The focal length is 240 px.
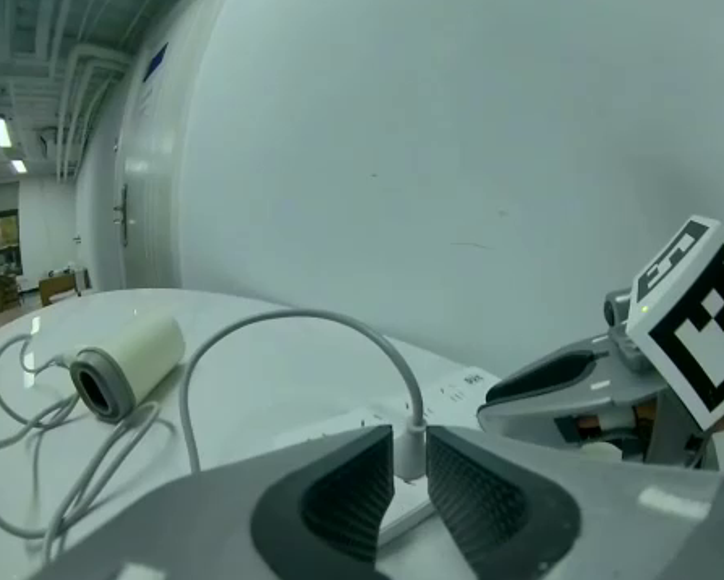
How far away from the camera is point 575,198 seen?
9.19 inches

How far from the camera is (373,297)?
0.404m

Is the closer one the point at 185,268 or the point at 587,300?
the point at 587,300

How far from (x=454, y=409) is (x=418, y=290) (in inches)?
8.06

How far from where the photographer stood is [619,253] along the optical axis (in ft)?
0.697

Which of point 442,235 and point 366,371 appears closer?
point 366,371

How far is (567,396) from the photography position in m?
0.100

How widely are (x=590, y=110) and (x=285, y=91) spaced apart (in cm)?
52.9

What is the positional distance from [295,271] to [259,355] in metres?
0.208

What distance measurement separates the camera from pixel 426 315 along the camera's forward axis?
0.364 meters

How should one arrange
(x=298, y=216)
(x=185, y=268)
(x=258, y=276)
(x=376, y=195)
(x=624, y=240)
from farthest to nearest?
(x=185, y=268) → (x=258, y=276) → (x=298, y=216) → (x=376, y=195) → (x=624, y=240)

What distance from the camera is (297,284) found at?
48.4 centimetres

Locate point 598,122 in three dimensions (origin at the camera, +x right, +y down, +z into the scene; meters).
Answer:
(0.296, -0.233, 0.196)

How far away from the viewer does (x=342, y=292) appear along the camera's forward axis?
0.434 metres

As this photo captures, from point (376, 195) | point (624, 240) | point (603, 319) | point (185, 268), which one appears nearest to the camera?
point (624, 240)

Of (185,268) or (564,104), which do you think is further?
(185,268)

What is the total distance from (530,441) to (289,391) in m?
0.224

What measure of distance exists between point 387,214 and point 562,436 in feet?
1.134

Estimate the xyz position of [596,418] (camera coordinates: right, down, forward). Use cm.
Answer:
(12.2, 6.9, 8.3)

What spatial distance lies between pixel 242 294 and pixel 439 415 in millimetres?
540

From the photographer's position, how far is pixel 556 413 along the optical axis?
3.90 inches

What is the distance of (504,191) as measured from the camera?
28.0 cm

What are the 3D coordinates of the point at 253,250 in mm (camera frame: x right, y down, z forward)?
(-239, -87, 532)
